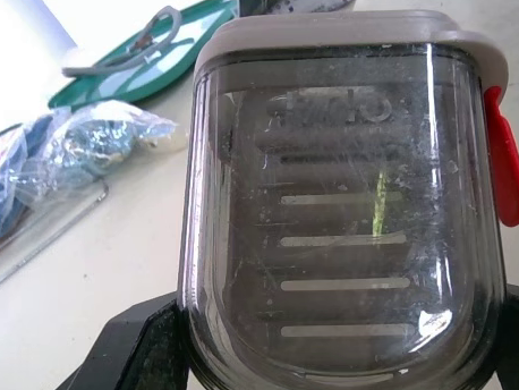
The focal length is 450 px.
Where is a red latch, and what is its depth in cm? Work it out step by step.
Pixel: (505, 152)
Edge pixels: (498, 87), (516, 225)
Size in the image = sqrt((516 - 498)**2 + (225 - 87)**2) = 139 px
True size ~ 3.3 cm
Distance = focal length * true size / size in the image = 450 * 3.3 / 139 = 10.7 cm
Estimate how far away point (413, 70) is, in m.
0.094
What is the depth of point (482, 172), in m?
0.092
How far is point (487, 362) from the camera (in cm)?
8.6
